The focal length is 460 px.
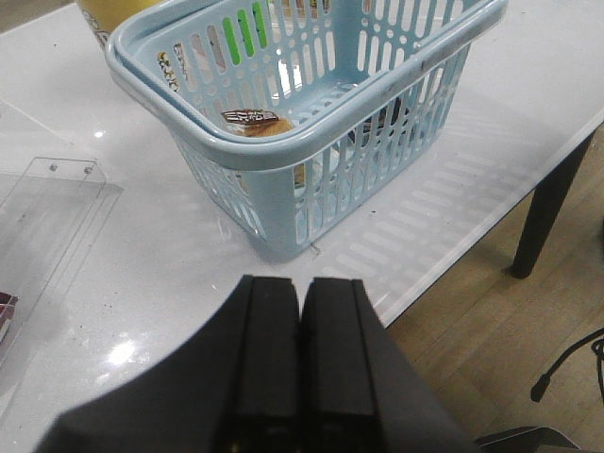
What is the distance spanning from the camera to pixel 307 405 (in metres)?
0.07

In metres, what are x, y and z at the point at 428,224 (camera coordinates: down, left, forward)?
(0.019, -0.130, 0.477)

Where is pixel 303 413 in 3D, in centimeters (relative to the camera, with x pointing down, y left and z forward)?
(3.2, 0.0, 7.1)

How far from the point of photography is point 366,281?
442 millimetres

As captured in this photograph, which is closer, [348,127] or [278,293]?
[278,293]

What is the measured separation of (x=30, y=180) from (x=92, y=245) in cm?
14.3

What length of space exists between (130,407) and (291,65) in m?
0.52

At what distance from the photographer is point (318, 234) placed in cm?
45.9

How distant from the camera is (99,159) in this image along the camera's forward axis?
577mm

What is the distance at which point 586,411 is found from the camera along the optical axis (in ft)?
3.54

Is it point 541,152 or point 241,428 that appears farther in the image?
point 541,152

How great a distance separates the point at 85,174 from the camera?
0.55 meters

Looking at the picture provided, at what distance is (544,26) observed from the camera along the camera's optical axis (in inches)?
26.41

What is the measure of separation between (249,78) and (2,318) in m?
0.34

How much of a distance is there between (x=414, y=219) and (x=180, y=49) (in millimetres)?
287

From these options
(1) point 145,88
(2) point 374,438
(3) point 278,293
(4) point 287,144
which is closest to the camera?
(2) point 374,438

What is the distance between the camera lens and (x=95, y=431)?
0.06 metres

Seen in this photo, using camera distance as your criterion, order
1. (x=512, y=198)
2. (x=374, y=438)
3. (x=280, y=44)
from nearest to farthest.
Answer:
(x=374, y=438), (x=512, y=198), (x=280, y=44)

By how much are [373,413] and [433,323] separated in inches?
49.67

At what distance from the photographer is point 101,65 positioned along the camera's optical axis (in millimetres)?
701

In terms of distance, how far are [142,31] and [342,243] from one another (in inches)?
10.63

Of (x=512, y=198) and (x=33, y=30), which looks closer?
(x=512, y=198)

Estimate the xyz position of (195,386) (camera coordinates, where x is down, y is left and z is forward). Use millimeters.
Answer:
(28, 17, 72)
